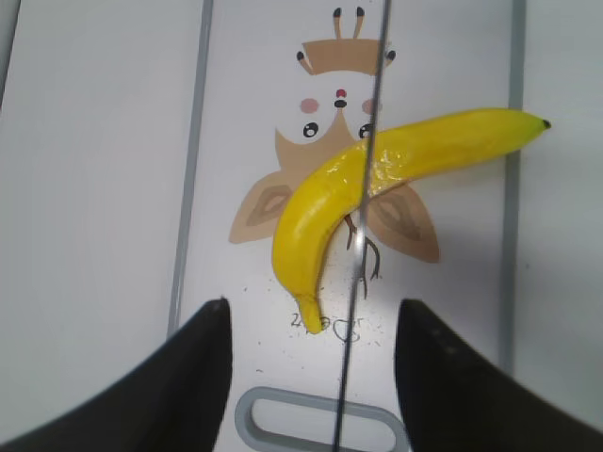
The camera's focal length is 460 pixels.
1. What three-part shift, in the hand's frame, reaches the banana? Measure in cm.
right by 6.2 cm, up by 1.2 cm, forward by 16.2 cm
